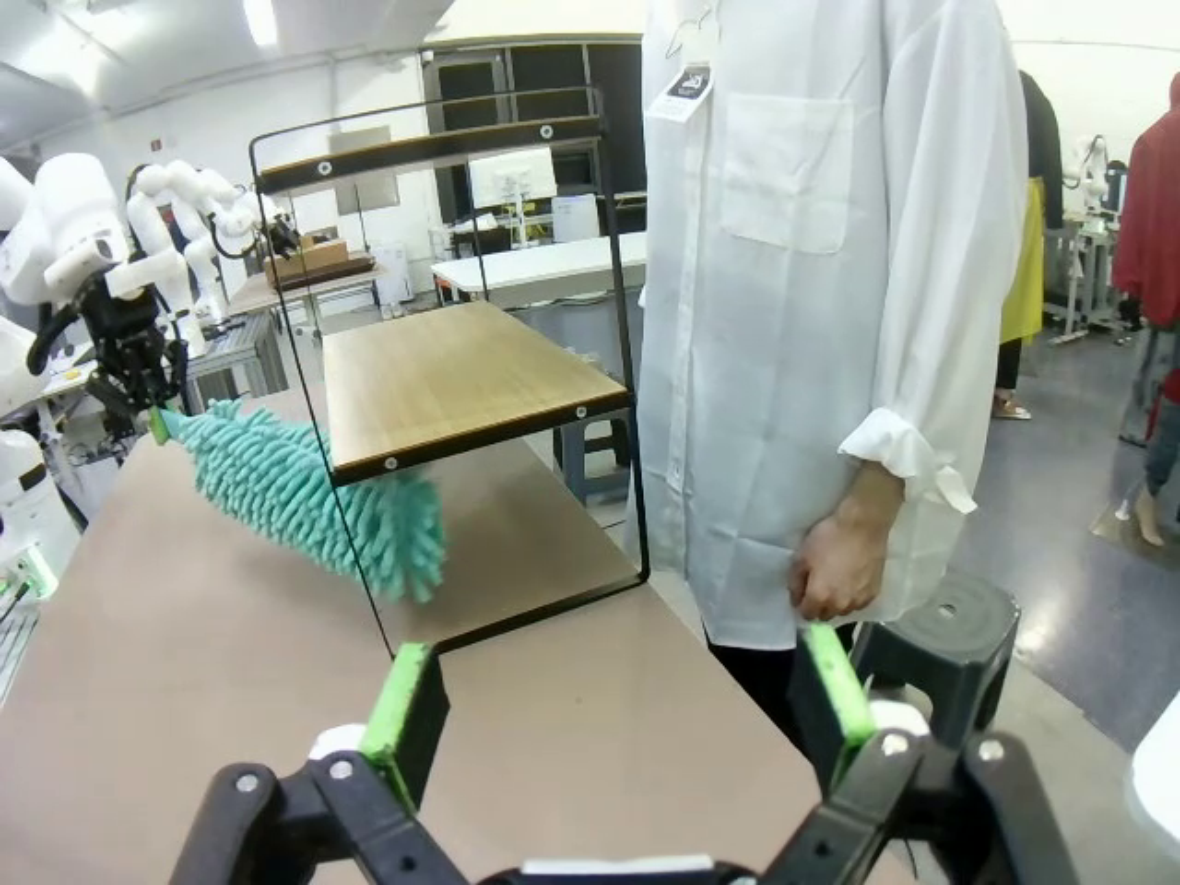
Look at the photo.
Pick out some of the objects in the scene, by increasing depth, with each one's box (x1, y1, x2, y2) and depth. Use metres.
- white shirt: [640, 0, 1027, 649]; 0.484 m
- gray plastic stool: [852, 573, 1020, 749]; 0.917 m
- white table: [431, 232, 647, 308]; 1.839 m

